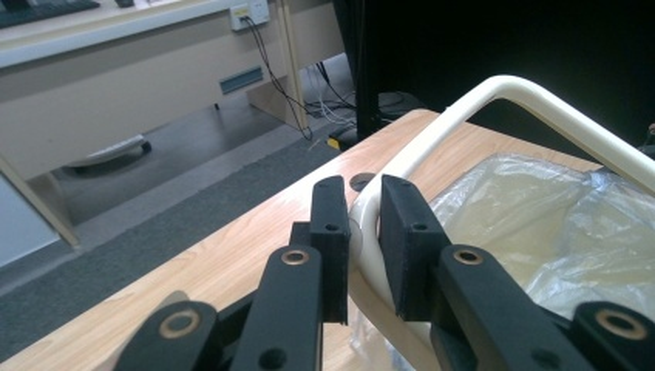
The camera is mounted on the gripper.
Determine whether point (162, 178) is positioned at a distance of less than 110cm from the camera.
nope
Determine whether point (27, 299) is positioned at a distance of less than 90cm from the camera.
nope
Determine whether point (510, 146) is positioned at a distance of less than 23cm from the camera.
nope
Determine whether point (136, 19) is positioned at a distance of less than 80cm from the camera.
nope
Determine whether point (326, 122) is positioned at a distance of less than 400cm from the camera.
yep
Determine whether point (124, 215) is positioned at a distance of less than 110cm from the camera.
nope
